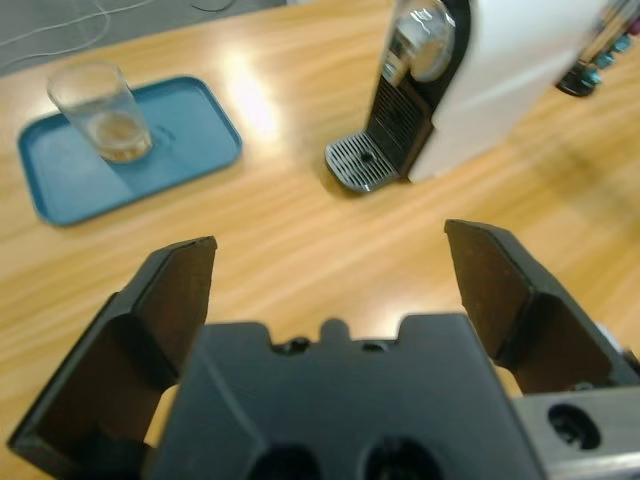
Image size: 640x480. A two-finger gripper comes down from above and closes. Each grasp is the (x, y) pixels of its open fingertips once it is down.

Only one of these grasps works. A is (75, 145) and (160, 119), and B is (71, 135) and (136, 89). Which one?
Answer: B

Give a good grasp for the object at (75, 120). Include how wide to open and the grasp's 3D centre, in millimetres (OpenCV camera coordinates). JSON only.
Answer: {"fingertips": [[60, 125], [140, 93]], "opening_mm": 90, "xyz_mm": [-248, -167, 323]}

